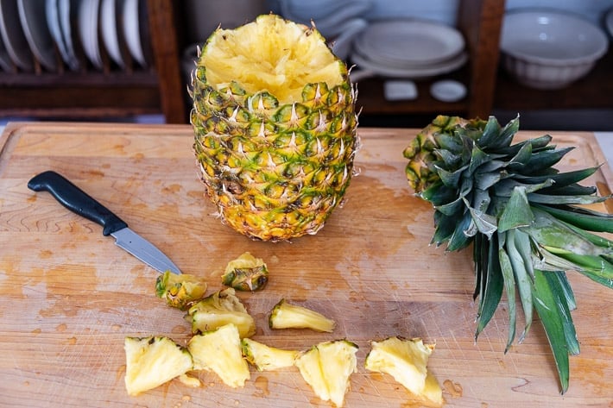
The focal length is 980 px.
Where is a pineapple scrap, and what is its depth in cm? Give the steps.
Location: (153, 362)
Opposite edges: (125, 370), (189, 353)
Apparent span = √((189 − 125)² + (370 − 353)²) = 66 px
True span ≈ 4.8 cm
Depth = focal length × true span / apparent span = 980 × 4.8 / 66 = 71.3 cm
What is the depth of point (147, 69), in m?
1.162
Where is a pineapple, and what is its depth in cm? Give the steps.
Location: (273, 128)
Opposite edges: (262, 15), (285, 238)
Apparent span = √((285 − 262)² + (238 − 15)²) = 224 px
True span ≈ 16.7 cm
Depth = focal length × true span / apparent span = 980 × 16.7 / 224 = 73.1 cm
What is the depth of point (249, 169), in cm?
73.0
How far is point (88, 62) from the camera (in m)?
1.170
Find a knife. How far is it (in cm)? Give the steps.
Location: (102, 219)
Opposite edges: (38, 174), (180, 273)
Apparent span = √((180 − 38)² + (273 − 174)²) = 173 px
True span ≈ 14.5 cm
Depth = focal length × true span / apparent span = 980 × 14.5 / 173 = 82.1 cm
